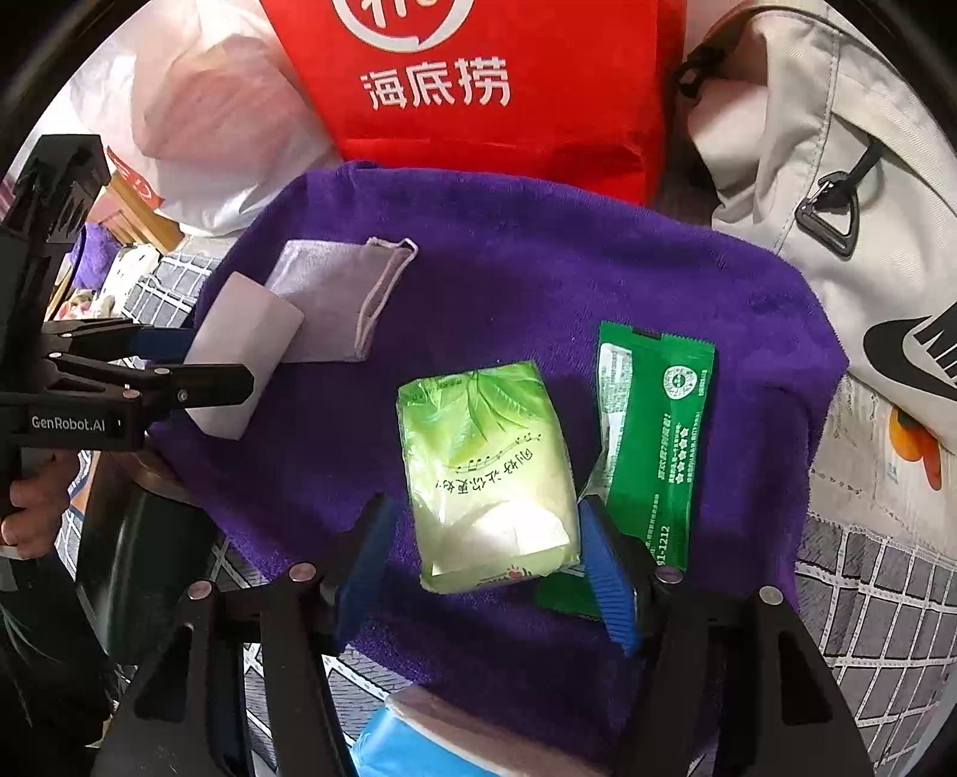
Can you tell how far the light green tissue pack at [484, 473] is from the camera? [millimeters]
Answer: 117 millimeters from the camera.
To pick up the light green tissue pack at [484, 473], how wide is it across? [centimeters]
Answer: About 5.6 centimeters across.
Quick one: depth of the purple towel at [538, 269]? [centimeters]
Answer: 17.8 centimeters from the camera.
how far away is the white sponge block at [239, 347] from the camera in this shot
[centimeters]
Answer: 15.0 centimeters.
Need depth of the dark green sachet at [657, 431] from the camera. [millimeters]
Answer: Somewhere near 135 millimeters.
